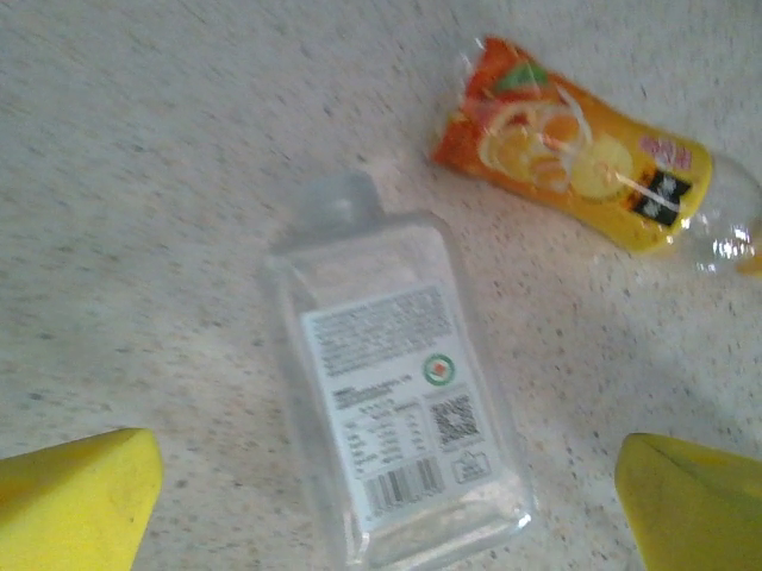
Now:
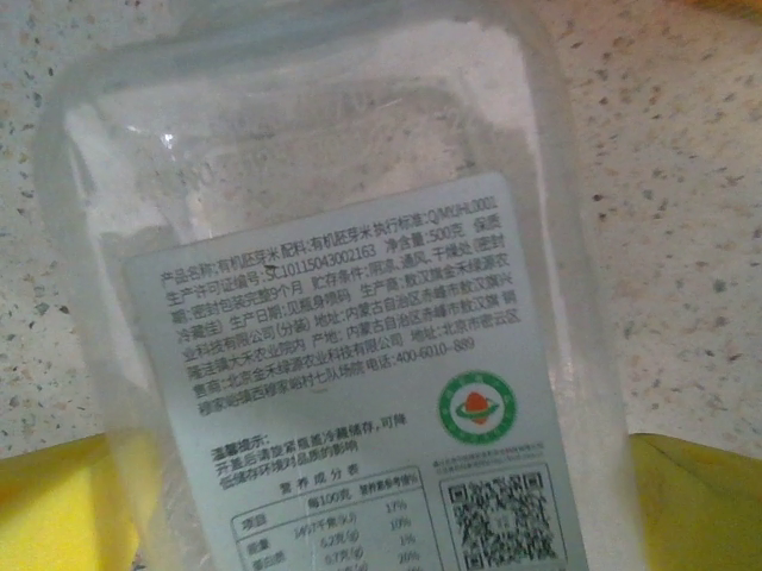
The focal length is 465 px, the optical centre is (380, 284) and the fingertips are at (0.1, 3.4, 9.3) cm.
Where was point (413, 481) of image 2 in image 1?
[416, 405]
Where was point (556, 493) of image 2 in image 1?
[475, 404]
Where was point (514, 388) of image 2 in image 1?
[453, 360]
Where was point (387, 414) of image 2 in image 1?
[403, 375]
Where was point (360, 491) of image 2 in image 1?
[394, 411]
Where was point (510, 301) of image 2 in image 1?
[447, 325]
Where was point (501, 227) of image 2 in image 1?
[440, 297]
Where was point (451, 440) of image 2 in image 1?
[430, 385]
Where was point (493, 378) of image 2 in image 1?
[444, 357]
